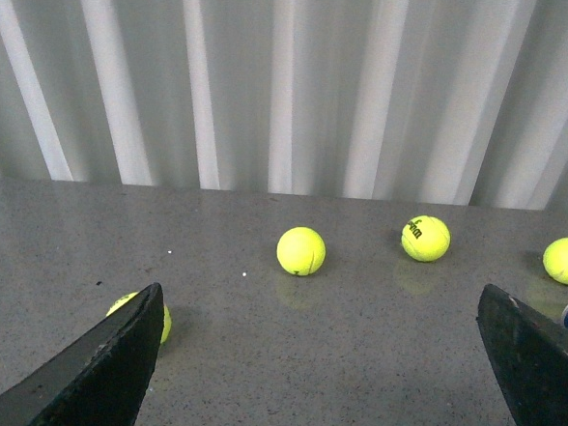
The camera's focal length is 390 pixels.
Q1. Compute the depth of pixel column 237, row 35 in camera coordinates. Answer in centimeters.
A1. Roughly 62.9 centimeters from the viewpoint.

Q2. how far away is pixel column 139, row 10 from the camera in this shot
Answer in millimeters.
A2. About 612 millimeters from the camera.

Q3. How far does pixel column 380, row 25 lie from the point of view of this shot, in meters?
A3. The depth is 0.599 meters.

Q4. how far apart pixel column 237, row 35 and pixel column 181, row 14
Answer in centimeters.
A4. approx 9.2 centimeters

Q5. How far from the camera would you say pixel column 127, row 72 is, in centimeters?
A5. The depth is 65.0 centimeters.

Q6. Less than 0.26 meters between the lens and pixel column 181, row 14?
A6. Nope

